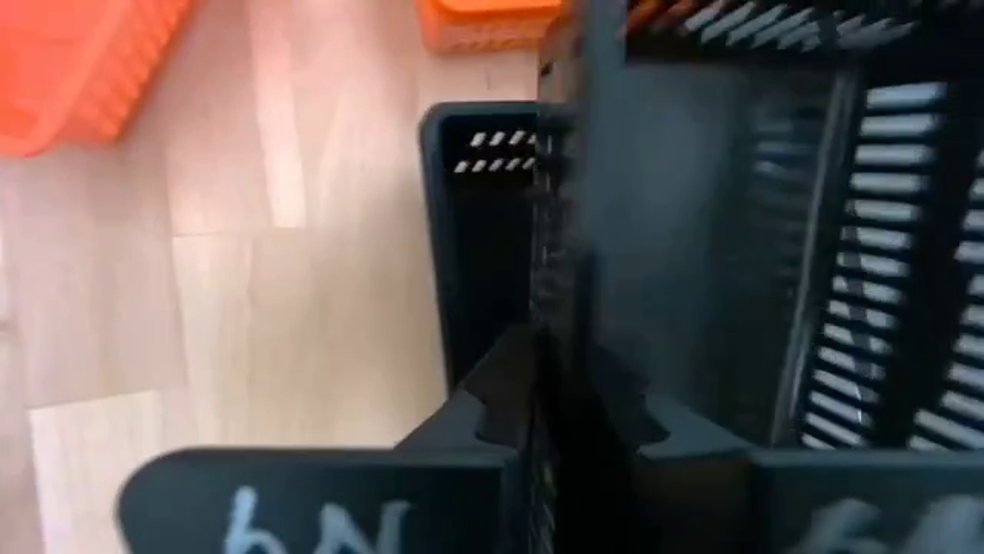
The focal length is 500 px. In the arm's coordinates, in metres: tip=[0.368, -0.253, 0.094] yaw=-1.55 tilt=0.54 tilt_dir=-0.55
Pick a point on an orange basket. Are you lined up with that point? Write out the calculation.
Orange basket: at (63, 105)
Spot straight below the gripper: (433, 342)
Offset right in the image: about -0.122 m
Offset up in the image: about 0.074 m
Image right, in the arm's axes = (cos(yaw), sin(yaw)) = (cos(-1.55), sin(-1.55)) = (0.021, -1.000)
Image up, in the arm's axes = (-sin(yaw), cos(yaw)) = (1.000, 0.021)
Move = offset right * image right + offset up * image up = -0.122 * (0.021, -1.000) + 0.074 * (1.000, 0.021) = (0.071, 0.124) m
Goal = tip + move = (0.368, -0.253) + (0.071, 0.124) = (0.439, -0.129) m
Distance to move = sqrt(0.071^2 + 0.124^2) = 0.143 m
Lined up (within 0.02 m)? 0.143 >= 0.02, so no
